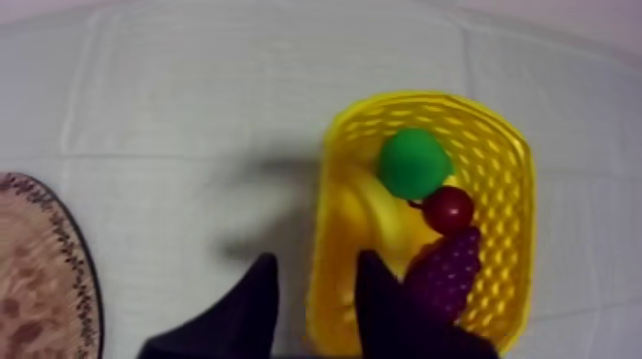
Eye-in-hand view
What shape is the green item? Roughly round
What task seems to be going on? Moving toy fruit into or out of a container
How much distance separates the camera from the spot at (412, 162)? 12.2 in from the camera.
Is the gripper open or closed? The gripper is open.
